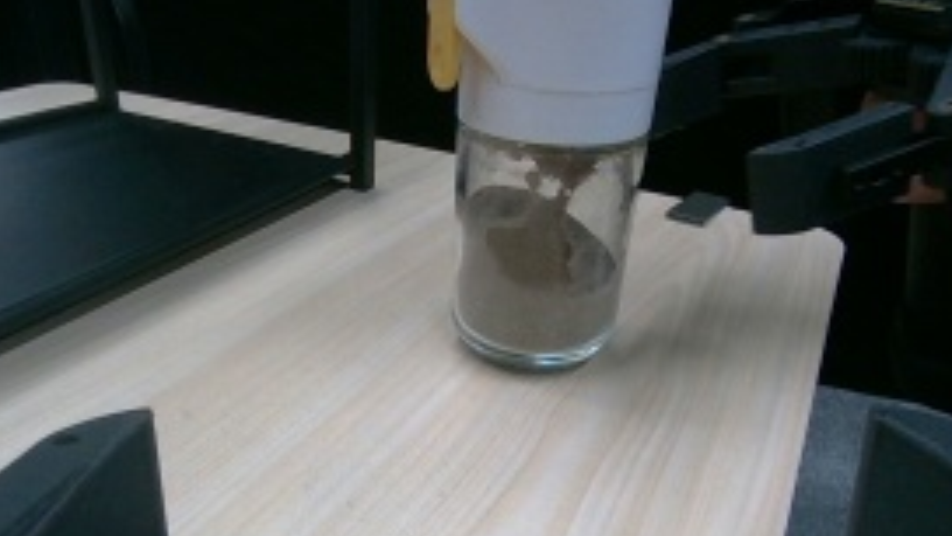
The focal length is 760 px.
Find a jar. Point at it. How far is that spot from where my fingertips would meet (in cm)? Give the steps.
Where the fingertips would meet: at (509, 433), depth: about 11.4 cm
Jar: at (544, 225), depth: about 21.4 cm
Forward = object depth - fingertip depth = 21.4 - 11.4 = 10.0 cm
Right of the fingertips: about 1.8 cm
Down from the fingertips: about -5.2 cm
Total distance = sqrt(forward^2 + right^2 + down^2) = sqrt(10.0^2 + 1.8^2 + (-5.2)^2) = 11.4 cm
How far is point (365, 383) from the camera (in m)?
0.231
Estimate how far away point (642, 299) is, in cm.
29.4
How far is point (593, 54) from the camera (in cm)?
18.6
